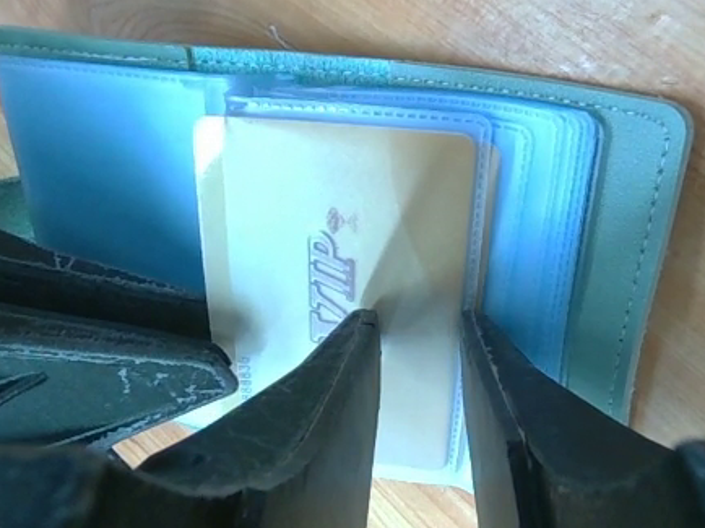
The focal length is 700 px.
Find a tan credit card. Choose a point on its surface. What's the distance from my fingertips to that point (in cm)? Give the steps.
Where the fingertips would meet: at (402, 327), depth ~ 14.9 cm
Tan credit card: at (333, 202), depth ~ 14.1 cm
Ahead = object depth - fingertip depth = 14.1 - 14.9 = -0.8 cm
Right of the fingertips ~ -1.3 cm
Down from the fingertips ~ -2.6 cm
Distance = sqrt(ahead**2 + right**2 + down**2) = sqrt((-0.8)**2 + (-1.3)**2 + (-2.6)**2) = 3.0 cm
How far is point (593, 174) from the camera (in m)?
0.12
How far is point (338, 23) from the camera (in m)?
0.15
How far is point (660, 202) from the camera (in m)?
0.12
